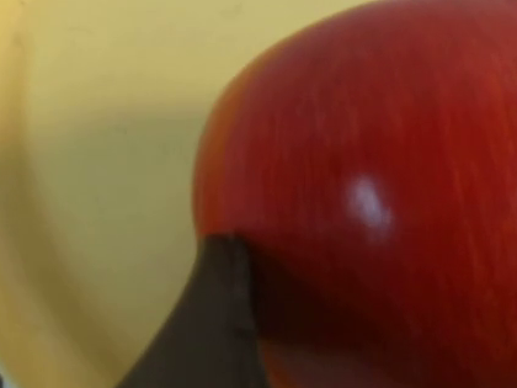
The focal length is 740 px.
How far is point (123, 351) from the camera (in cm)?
16.3
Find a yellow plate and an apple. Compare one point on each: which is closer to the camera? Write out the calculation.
Yellow plate: at (100, 20), depth ≈ 20.6 cm
Apple: at (389, 157), depth ≈ 9.8 cm
Compare the depths: 9.8 < 20.6
Answer: apple
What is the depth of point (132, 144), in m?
0.189
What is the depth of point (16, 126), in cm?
18.7
